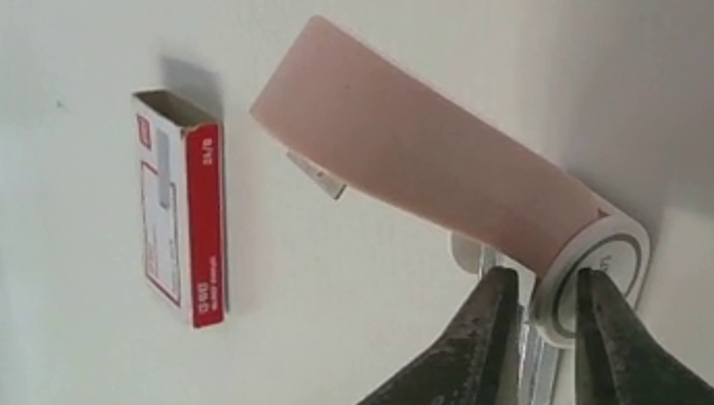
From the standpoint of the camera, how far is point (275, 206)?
26.6 cm

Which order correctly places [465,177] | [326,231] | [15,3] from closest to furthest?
[465,177] → [326,231] → [15,3]

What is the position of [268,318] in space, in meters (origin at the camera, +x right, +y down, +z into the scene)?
(-0.025, 0.035, 0.285)

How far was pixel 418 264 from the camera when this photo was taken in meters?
0.22

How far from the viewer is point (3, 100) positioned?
0.46m

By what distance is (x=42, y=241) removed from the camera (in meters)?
0.46

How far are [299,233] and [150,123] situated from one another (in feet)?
0.22

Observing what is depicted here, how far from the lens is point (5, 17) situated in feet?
1.40

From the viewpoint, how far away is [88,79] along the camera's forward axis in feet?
1.20

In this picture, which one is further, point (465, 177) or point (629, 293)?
point (629, 293)

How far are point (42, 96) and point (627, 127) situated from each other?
12.29 inches

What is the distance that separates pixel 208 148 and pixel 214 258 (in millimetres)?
37

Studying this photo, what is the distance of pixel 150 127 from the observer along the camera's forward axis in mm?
295

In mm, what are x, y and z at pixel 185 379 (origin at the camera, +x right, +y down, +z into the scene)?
(-60, 65, 351)

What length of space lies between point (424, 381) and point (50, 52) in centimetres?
33.1

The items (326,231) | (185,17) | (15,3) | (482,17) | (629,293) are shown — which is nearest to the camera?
(629,293)

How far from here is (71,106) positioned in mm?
384

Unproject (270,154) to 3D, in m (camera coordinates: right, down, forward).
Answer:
(-0.023, -0.014, 0.263)

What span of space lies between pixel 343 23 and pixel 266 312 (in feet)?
0.34

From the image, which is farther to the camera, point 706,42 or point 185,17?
point 185,17

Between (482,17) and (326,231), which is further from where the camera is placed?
(326,231)

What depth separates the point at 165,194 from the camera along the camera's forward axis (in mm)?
296

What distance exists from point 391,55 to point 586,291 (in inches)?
3.85
